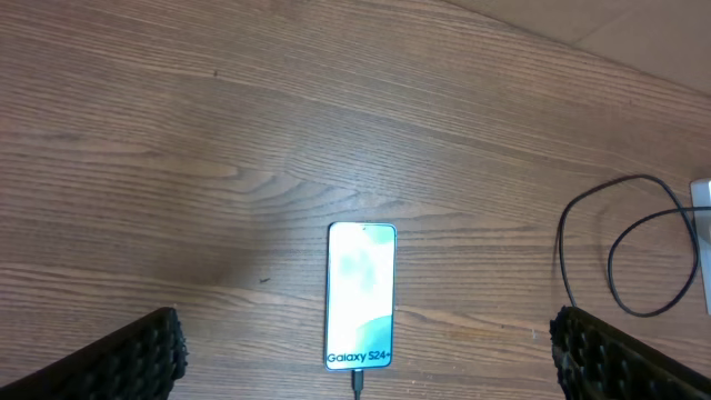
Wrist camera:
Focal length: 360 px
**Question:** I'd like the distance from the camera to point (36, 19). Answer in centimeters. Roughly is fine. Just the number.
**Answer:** 33

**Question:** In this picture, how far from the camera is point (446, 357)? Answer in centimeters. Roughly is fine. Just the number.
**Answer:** 42

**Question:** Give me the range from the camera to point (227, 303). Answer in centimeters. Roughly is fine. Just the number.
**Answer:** 36

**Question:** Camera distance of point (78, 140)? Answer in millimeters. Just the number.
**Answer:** 335

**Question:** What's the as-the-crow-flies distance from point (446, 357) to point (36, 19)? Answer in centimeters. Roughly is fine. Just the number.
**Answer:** 54

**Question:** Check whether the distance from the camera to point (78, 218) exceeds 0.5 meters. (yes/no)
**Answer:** no

